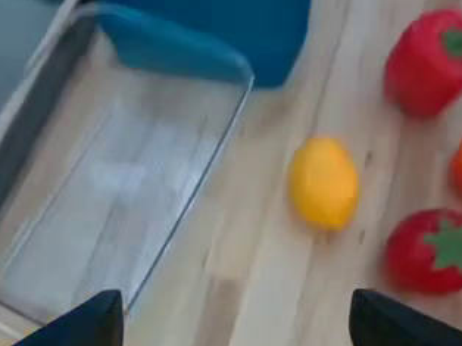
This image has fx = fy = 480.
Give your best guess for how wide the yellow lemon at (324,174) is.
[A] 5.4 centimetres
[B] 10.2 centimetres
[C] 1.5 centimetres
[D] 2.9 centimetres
A
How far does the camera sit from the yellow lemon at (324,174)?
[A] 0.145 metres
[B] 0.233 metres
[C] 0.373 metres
C
